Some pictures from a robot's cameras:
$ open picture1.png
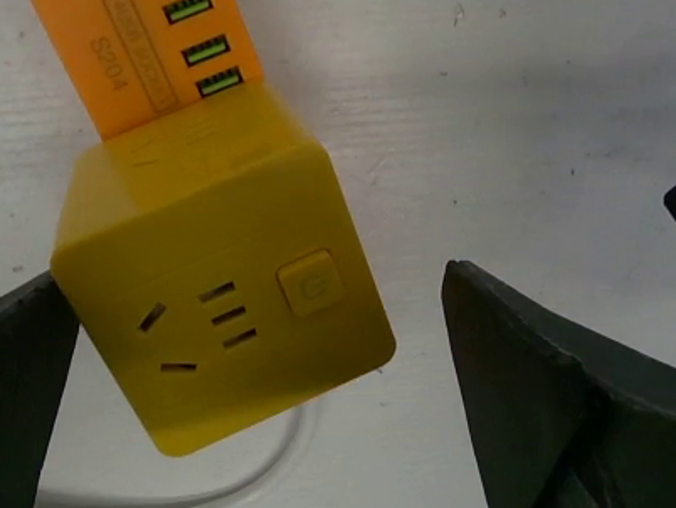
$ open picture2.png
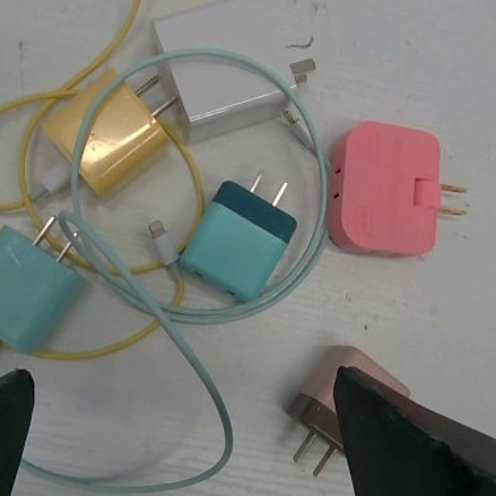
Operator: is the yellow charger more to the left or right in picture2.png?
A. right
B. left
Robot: B
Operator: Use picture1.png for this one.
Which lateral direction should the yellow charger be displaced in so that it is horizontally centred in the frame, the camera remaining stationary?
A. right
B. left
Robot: A
